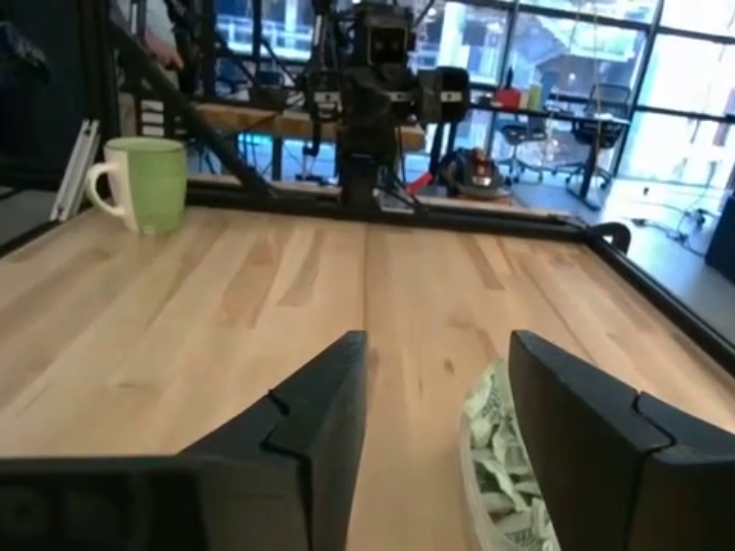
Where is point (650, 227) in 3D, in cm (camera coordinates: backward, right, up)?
(-399.2, 235.9, 40.3)

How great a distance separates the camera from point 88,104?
2.251 feet

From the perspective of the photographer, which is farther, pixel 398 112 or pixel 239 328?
pixel 398 112

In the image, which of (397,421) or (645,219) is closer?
(397,421)

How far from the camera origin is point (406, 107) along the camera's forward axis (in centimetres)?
56.5

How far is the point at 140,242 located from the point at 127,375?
0.271m

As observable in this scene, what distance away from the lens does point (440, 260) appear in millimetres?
651

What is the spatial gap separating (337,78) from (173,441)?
39.9 cm

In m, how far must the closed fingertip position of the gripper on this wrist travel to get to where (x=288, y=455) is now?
0.057

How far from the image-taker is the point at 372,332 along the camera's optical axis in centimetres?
46.4

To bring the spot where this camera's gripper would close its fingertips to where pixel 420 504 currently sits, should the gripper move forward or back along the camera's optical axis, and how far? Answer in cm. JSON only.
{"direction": "forward", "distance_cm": 18.2}

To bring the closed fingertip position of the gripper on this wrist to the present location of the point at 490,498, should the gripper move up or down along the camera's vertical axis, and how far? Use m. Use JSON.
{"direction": "down", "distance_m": 0.099}

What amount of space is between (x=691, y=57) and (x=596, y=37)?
32.87 inches

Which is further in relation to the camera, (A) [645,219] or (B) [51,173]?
(A) [645,219]

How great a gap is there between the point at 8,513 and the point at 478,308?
51.6 cm

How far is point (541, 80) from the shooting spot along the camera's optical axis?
4.048 metres

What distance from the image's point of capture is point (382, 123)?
56.8 centimetres

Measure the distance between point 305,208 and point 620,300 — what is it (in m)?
0.454

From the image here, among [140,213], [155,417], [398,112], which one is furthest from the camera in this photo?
[140,213]

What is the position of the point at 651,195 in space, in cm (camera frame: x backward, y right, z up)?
(-429.2, 255.3, 72.3)

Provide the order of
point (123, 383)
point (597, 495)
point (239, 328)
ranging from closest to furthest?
point (597, 495)
point (123, 383)
point (239, 328)

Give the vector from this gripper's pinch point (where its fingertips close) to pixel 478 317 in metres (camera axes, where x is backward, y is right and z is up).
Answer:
(-0.404, 0.097, -0.026)

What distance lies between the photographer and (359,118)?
557 mm

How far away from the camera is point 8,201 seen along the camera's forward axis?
69.5 centimetres

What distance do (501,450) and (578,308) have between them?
331 mm

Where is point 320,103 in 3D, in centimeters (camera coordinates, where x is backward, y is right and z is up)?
(-54.8, -5.0, 18.8)

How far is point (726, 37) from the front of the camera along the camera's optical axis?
3852 mm
